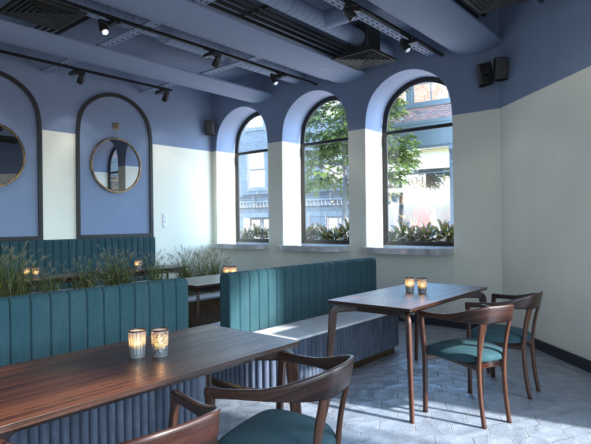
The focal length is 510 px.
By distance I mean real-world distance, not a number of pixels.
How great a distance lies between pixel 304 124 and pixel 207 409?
734cm

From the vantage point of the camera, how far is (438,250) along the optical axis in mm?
6363

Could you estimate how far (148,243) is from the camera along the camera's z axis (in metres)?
8.29

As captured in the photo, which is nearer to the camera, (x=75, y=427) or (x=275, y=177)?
(x=75, y=427)

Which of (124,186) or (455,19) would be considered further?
(124,186)

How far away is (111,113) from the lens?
25.9 ft

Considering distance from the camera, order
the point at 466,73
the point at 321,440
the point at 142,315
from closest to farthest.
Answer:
the point at 321,440
the point at 142,315
the point at 466,73

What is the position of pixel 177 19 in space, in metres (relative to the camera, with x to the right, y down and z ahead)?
(-1.18, -2.01, 5.10)

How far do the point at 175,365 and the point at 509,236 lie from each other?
4829mm

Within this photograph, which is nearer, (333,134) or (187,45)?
(187,45)

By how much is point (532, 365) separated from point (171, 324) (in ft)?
9.22

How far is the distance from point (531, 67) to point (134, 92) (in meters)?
5.83

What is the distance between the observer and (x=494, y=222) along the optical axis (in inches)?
242

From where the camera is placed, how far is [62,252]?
23.7 feet

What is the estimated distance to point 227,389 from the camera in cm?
193

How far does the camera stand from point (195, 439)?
1.44 m

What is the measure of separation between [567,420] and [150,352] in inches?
111

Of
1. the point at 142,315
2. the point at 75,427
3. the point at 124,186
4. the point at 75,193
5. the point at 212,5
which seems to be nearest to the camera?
the point at 75,427

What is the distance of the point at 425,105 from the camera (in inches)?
285

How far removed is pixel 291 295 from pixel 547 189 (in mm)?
2800

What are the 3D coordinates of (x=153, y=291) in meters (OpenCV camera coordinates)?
(-0.97, 0.47, 3.49)

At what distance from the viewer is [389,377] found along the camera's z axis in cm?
441

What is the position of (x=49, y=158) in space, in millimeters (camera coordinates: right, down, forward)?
(-3453, -895, 7179)
